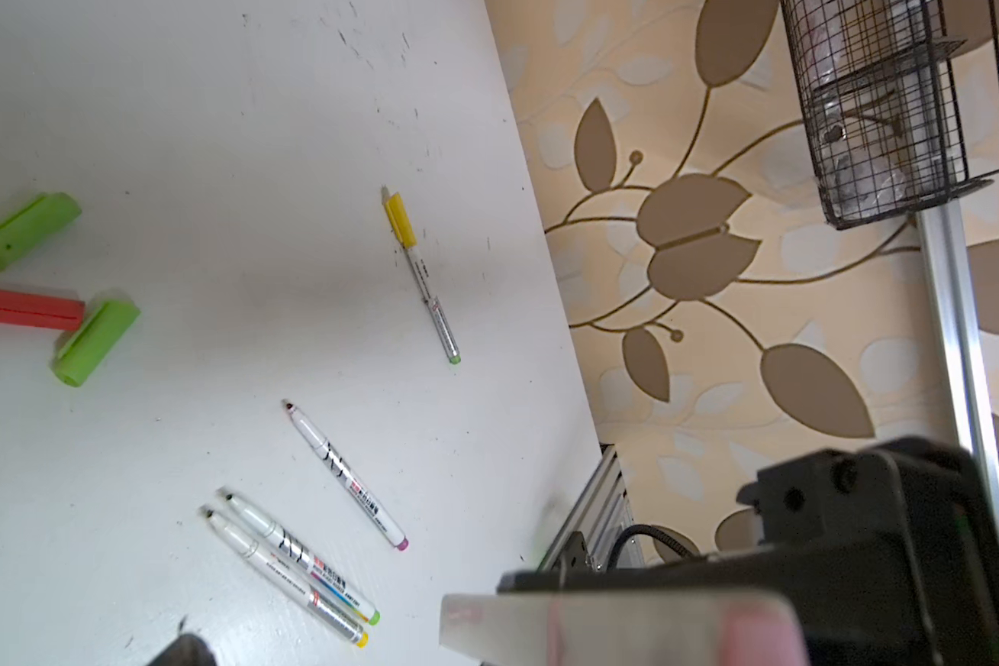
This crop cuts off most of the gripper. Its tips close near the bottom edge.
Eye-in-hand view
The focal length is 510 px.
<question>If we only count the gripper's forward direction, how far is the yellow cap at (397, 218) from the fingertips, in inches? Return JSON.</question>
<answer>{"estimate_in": 13.8}</answer>
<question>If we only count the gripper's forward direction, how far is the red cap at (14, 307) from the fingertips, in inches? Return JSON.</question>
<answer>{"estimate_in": 4.9}</answer>
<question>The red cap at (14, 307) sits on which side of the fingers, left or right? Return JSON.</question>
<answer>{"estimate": "left"}</answer>
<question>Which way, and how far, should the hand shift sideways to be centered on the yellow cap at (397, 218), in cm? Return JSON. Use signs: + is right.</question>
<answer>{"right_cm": -4.8}</answer>
